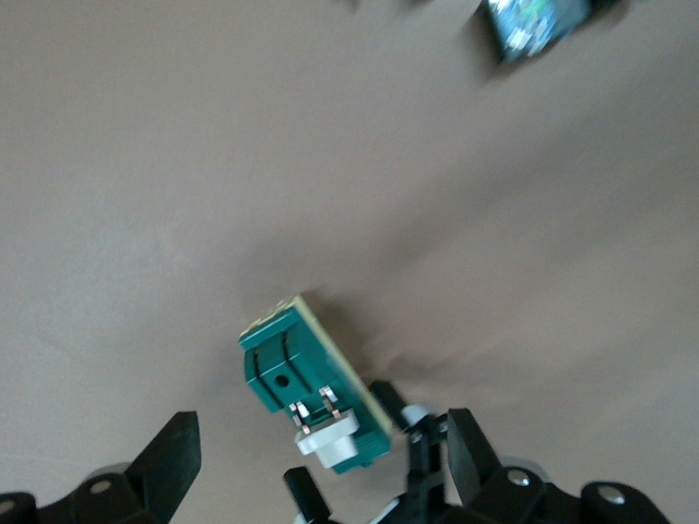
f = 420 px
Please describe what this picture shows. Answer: A teal component with a white part attached lies on a plain greyish surface near black gripper parts, while another object is partly visible at the top edge.
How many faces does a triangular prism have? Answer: Five faces
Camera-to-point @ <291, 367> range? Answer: 243 millimeters.
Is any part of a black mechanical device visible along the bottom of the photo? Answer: Yes, black mechanical parts are visible there.
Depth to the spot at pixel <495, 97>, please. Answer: 236 millimeters.
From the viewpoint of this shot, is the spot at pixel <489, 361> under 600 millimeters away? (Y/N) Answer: Y.
